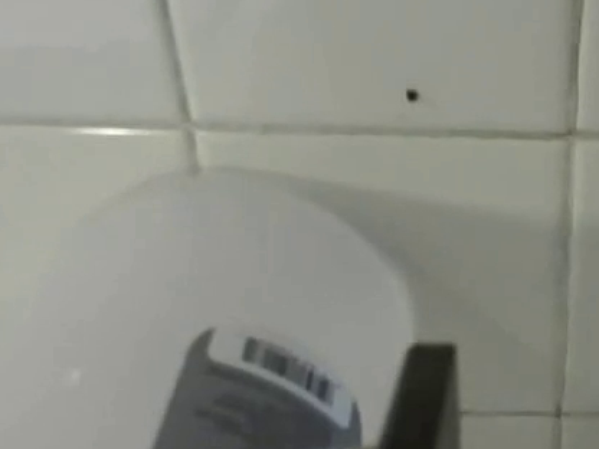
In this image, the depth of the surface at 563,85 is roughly 29.4cm.
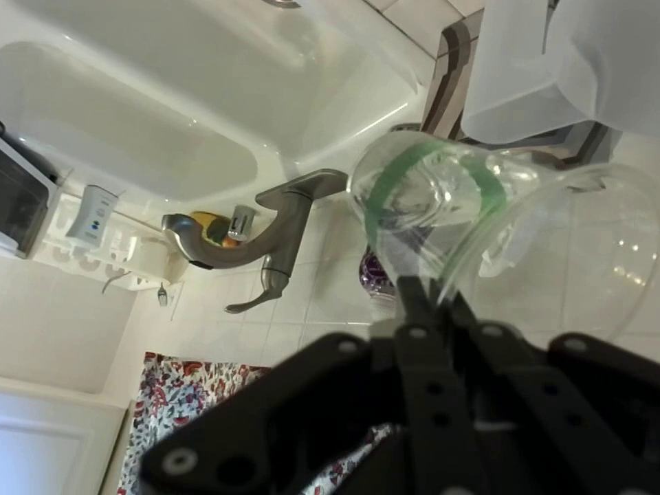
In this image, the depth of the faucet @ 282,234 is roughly 89.7cm.
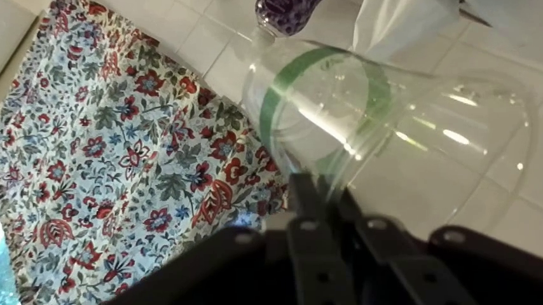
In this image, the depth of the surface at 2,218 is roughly 88.4cm.
